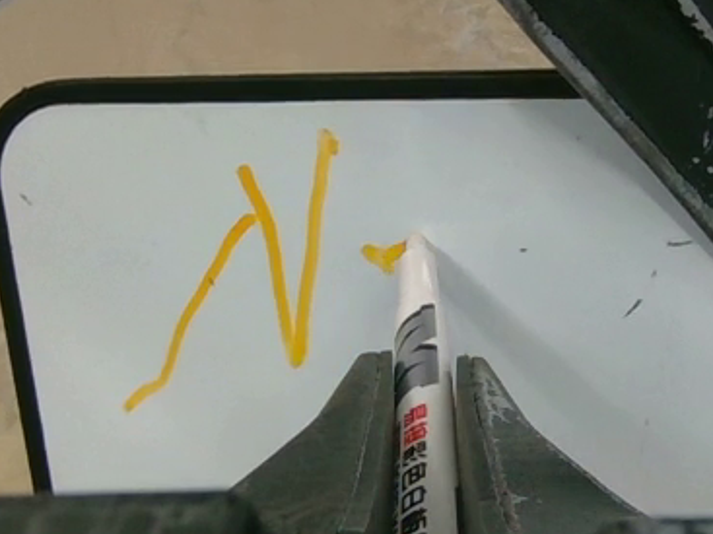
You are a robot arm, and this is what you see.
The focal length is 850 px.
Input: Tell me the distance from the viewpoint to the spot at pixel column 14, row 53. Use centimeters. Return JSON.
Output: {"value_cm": 51.9}
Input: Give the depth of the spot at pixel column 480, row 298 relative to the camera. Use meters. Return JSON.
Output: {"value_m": 0.185}
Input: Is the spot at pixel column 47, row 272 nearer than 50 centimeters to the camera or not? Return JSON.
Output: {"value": true}
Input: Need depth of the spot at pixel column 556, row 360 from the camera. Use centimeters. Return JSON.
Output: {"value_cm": 18.5}
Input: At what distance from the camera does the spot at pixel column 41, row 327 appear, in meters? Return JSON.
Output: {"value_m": 0.221}
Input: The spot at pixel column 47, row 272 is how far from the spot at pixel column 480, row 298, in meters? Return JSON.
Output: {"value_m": 0.108}
